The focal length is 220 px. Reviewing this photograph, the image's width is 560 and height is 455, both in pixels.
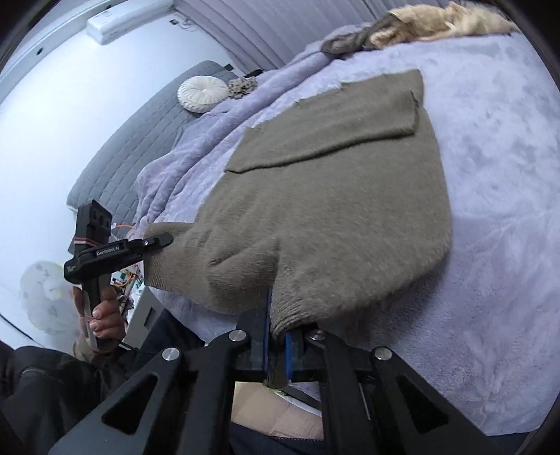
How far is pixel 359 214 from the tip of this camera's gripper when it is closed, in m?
0.102

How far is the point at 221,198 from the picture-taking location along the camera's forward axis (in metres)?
0.393

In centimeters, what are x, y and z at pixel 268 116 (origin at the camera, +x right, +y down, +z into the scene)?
(-1.5, -35.4, 55.1)

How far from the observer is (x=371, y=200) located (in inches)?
6.80

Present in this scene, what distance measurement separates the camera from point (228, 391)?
5.4 cm

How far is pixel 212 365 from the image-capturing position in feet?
0.203

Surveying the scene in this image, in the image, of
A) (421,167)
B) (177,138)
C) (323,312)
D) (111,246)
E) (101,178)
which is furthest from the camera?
(177,138)

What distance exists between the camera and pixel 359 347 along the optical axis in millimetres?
124

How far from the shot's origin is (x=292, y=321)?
0.090 metres

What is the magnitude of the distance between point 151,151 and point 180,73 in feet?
3.159

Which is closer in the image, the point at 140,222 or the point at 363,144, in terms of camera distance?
the point at 363,144

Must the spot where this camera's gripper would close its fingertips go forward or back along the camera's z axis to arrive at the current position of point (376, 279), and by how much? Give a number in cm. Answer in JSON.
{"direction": "back", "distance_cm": 2.4}

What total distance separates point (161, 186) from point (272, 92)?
524 millimetres

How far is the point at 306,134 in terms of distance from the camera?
315 mm

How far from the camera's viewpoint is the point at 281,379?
0.312ft

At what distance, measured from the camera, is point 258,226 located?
258mm

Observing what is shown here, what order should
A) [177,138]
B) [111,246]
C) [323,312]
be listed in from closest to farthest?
[323,312] → [111,246] → [177,138]

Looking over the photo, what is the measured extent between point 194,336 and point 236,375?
0.313m

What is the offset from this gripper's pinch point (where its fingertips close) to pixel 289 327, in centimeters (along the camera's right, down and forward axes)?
(0.6, 0.3, -3.9)

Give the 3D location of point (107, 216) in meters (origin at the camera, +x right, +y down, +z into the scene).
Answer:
(-0.291, -0.039, 0.292)

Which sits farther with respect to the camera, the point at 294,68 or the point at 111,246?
the point at 294,68

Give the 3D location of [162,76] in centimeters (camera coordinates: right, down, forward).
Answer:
(-94.3, -137.1, 124.4)

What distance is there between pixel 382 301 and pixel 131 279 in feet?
3.928

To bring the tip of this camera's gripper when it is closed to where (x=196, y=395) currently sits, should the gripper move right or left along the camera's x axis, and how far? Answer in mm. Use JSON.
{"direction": "left", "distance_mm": 24}

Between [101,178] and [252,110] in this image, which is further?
[101,178]

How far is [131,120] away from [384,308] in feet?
5.201

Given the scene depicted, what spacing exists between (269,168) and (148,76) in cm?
179.7
